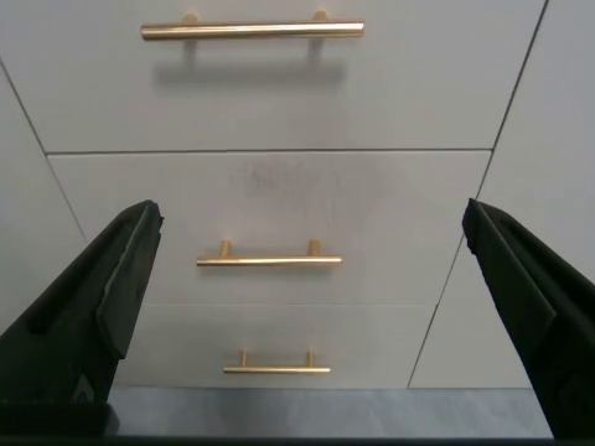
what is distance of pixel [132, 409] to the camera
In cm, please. Estimated at 72.7 centimeters.
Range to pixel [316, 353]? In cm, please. Around 63.6 centimeters.
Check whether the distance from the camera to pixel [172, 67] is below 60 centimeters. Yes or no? yes
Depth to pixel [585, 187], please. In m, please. It's about 0.415 meters away.
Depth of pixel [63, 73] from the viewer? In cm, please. Around 32.2 centimeters.
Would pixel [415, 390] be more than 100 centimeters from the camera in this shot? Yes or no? no
